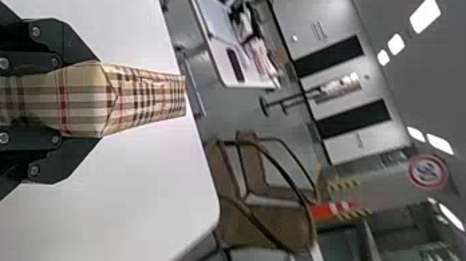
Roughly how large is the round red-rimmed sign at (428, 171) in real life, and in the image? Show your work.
True span: about 44.7 cm
Edge pixels: (428, 155), (428, 189)
Apparent span = 189 - 155 = 34 px
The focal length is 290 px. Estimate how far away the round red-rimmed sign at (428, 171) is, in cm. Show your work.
Distance from the camera = focal length * true span / apparent span = 290 * 44.7 / 34 = 381.3 cm
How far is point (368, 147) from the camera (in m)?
8.909
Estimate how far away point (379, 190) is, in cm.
694.9
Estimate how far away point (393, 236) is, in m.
7.714
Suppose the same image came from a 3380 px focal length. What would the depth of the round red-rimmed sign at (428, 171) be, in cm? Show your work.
Distance from the camera = focal length * true span / apparent span = 3380 * 44.7 / 34 = 4443.7 cm
